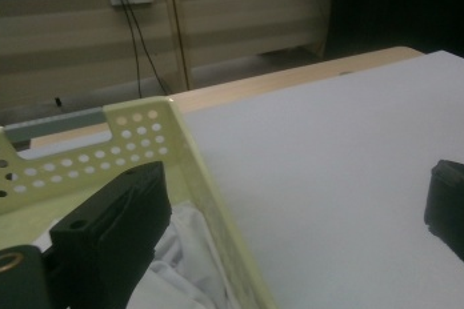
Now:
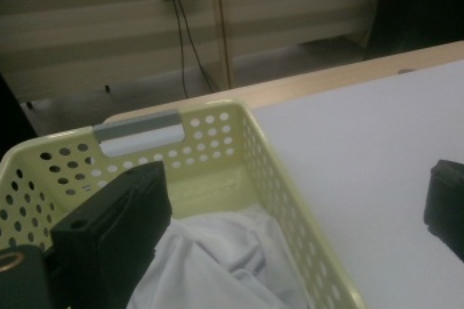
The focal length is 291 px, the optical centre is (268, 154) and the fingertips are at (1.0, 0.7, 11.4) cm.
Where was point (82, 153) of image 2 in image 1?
out of view
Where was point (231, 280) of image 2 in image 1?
[149, 273]
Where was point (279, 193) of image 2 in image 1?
[202, 188]
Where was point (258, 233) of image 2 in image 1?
[176, 225]
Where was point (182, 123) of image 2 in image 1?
[107, 121]
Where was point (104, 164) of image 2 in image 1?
[20, 167]
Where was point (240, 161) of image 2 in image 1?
[175, 160]
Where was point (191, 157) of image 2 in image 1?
[121, 157]
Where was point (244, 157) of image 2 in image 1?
[178, 156]
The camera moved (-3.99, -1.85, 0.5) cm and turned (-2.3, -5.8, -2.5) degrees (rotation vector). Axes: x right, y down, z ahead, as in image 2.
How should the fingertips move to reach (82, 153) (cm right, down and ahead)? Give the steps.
Same point in image 1: out of view, so can't triangulate
Estimated depth ≈ 26.9 cm
Right of the camera ≈ -17.4 cm
Down from the camera ≈ -0.1 cm
Offset = (right, down, depth) - fingertips = (-17.4, -0.1, 26.9) - (1.0, 0.7, 11.4) = (-18.4, -0.8, 15.5) cm
Would the fingertips close on that exact spot? no
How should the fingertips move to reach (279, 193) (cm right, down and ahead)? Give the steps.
Same point in image 1: (202, 188)
Lens distortion: small
Without the rotation = (202, 188) rotated by (2.3, 5.8, 2.5) degrees = (231, 173)
Parallax in x = 231 - 279 = -48 px
Pixels from centre = 231 - 268 = -37 px
Depth = (focal length * move right - pixels from centre * move ahead) / parallax = (291 * (-3.99) - (-37) * 0.5) / (-48) = (-1161.09 - (-18.5)) / (-48) = -1142.59 / (-48) = 23.8 cm
Right of the camera = (x - centre x) * depth / focal length = (279 - 268) * 23.8 / 291 = 0.9 cm
Down from the camera = (y - centre y) * depth / focal length = (193 - 154) * 23.8 / 291 = 3.2 cm
Offset = (right, down, depth) - fingertips = (0.9, 3.2, 23.8) - (1.0, 0.7, 11.4) = (-0.1, 2.5, 12.4) cm
Would the fingertips close on that exact spot? no
